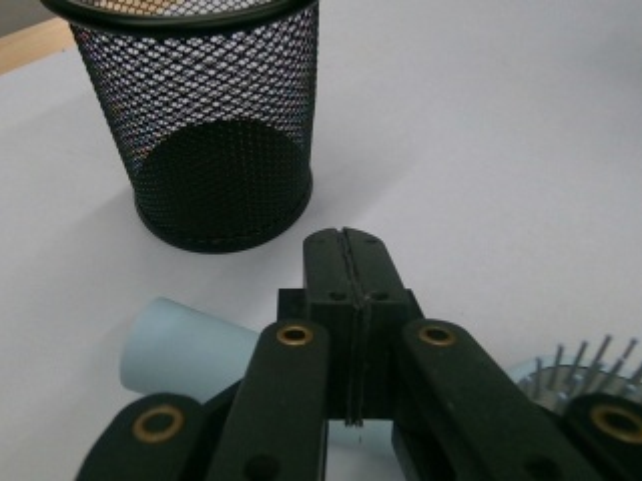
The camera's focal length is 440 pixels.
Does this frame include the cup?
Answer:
yes
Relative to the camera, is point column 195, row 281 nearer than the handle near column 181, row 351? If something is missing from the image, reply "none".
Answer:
no
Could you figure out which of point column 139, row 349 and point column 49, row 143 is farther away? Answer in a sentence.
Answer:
Between point column 139, row 349 and point column 49, row 143, the object deeper in the scene is point column 49, row 143.
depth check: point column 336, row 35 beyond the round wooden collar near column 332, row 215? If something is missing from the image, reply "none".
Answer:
none
